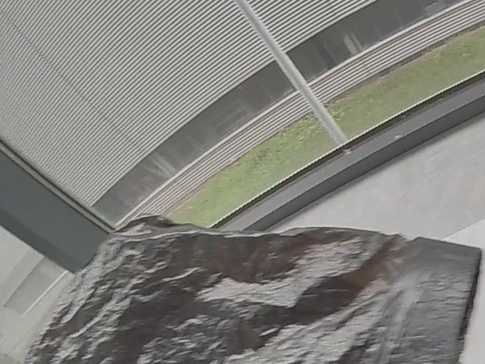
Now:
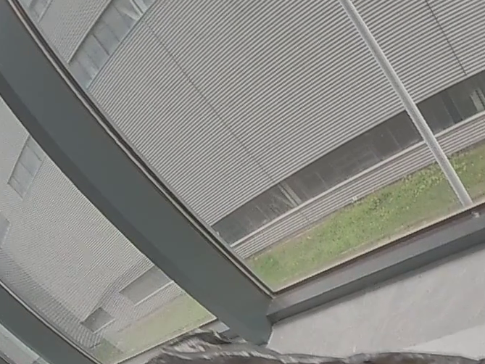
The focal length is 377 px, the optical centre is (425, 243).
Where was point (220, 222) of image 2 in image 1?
[98, 202]
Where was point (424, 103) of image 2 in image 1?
[294, 51]
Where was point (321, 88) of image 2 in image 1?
[182, 44]
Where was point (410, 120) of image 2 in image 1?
[281, 70]
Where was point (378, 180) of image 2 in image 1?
[248, 128]
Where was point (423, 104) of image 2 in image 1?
[293, 52]
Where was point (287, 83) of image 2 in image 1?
[148, 42]
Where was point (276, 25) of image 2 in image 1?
out of view
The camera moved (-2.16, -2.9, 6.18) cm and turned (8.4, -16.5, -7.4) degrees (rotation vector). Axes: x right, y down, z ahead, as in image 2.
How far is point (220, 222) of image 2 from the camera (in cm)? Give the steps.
Same point in image 1: (98, 202)
Lens distortion: too large to triangulate
Estimated depth ≈ 86.8 cm
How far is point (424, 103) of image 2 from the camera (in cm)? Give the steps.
Same point in image 1: (294, 51)
Lens distortion: too large to triangulate
Estimated depth ≈ 70.9 cm
